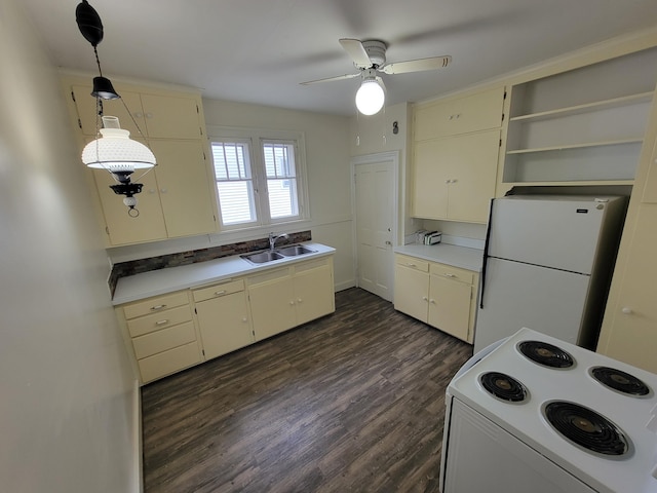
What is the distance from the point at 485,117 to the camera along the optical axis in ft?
8.36

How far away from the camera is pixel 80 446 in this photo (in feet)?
2.82

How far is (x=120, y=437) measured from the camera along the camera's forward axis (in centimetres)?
139

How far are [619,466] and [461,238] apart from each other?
2.63m

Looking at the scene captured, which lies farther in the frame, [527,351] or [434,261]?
[434,261]

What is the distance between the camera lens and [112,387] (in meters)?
1.43

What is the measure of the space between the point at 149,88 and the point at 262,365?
2.66m

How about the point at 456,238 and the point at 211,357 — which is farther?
the point at 456,238

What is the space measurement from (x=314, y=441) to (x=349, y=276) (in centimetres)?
261

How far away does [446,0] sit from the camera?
52.4 inches

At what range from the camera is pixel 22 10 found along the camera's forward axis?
1.22 meters

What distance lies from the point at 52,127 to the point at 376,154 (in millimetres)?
3025

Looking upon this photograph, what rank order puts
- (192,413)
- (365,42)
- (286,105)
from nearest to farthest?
1. (365,42)
2. (192,413)
3. (286,105)

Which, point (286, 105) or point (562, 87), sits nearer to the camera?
point (562, 87)

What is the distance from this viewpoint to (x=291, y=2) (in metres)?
1.31

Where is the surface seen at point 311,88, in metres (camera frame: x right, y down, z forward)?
(-0.16, -1.51, 2.55)

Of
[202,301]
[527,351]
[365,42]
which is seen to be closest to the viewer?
[527,351]

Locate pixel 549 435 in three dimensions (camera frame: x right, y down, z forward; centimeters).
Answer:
(75, 64, 90)

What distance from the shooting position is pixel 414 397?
84.5 inches

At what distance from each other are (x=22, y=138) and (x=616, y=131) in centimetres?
355

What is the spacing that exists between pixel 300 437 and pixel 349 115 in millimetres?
3698

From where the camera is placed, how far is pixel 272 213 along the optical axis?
3.42 metres

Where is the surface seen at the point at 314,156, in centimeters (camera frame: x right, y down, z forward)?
(-19, -122, 361)
